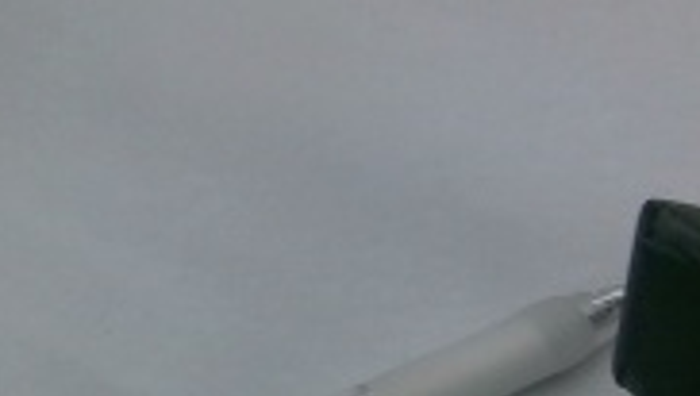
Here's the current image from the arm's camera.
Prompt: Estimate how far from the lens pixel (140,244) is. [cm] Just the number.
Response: 15.6

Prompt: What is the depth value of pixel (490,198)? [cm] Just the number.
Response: 17.4

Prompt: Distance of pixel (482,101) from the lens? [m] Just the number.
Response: 0.191

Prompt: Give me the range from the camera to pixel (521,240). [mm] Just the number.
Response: 169

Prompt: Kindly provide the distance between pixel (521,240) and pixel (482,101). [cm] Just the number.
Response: 3.7

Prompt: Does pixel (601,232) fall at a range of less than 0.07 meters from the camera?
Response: No

